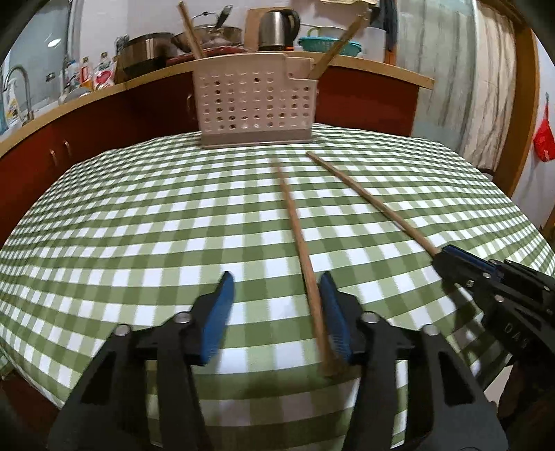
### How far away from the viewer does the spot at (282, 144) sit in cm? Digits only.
32.0

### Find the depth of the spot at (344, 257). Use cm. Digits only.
14.3

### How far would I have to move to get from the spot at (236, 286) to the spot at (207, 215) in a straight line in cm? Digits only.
8.0

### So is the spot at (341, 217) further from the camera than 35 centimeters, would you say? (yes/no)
No.

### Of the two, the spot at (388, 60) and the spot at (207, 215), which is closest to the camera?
spot at (207, 215)

